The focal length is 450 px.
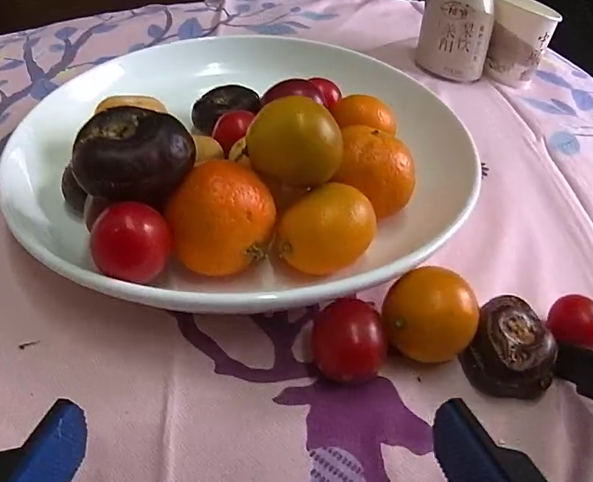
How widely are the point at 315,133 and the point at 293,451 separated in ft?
0.38

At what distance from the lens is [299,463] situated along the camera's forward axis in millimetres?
141

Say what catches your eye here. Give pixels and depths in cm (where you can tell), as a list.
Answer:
- red tomato [348,340]: 15.3 cm
- white plate [43,208]: 19.9 cm
- paper cup [522,37]: 34.6 cm
- dark water chestnut [512,346]
- drink can [454,29]: 34.4 cm

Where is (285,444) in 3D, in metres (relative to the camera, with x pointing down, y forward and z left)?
(0.070, 0.146, 0.003)

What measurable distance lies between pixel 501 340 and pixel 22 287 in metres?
0.21

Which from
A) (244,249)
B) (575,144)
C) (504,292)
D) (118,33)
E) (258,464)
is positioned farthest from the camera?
(118,33)

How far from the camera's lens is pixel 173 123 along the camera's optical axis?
15.9cm

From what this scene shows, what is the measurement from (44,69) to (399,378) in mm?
393

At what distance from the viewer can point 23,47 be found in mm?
387

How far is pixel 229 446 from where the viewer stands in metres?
0.14

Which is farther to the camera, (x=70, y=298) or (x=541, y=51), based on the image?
(x=541, y=51)

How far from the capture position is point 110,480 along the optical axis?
129mm

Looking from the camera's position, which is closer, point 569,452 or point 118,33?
point 569,452

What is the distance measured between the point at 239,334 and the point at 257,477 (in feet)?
0.19

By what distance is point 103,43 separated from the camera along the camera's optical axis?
387mm

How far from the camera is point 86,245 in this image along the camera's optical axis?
0.19 metres

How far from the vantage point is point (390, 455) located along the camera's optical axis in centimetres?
14.5

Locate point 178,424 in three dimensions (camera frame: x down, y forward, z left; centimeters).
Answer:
(6.4, 14.6, 4.1)
